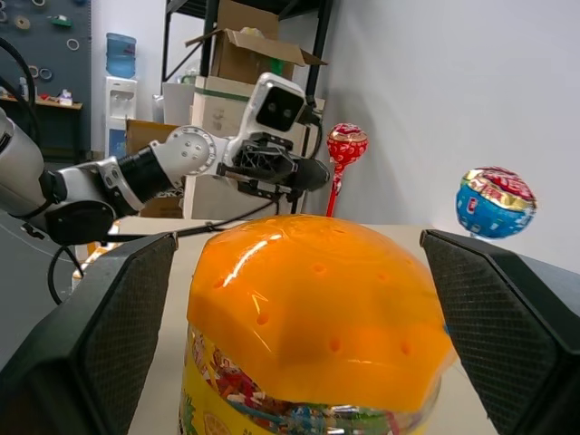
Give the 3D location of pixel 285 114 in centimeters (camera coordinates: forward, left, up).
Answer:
(36.0, 0.0, 10.2)

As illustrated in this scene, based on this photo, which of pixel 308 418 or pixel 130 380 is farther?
pixel 308 418

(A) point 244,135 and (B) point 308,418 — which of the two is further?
(A) point 244,135

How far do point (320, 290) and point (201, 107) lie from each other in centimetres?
100.4

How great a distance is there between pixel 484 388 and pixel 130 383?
7.3 cm

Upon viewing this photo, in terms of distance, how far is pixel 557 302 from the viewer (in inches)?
2.43

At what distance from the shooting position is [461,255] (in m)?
0.083

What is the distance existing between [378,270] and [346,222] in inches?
2.53

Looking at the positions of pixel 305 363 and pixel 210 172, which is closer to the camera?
pixel 305 363

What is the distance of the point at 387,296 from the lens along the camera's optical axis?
152 mm

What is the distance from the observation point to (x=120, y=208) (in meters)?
0.391

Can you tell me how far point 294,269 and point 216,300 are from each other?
0.124 ft

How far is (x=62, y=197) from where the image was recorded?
1.129ft

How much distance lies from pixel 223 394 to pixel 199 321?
35mm

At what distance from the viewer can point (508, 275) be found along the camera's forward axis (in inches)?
2.68

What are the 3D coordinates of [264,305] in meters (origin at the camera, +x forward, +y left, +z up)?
(0.149, 0.009, -0.037)

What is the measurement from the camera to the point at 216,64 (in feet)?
3.556

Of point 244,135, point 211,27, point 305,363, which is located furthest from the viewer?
point 211,27

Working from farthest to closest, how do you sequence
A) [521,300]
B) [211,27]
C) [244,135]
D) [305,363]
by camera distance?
1. [211,27]
2. [244,135]
3. [305,363]
4. [521,300]

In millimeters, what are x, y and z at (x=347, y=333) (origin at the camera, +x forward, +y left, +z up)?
(138, -24, -46)

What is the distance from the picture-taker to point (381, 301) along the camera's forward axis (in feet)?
0.491

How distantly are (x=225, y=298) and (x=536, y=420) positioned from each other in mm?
121

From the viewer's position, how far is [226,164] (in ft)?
1.310
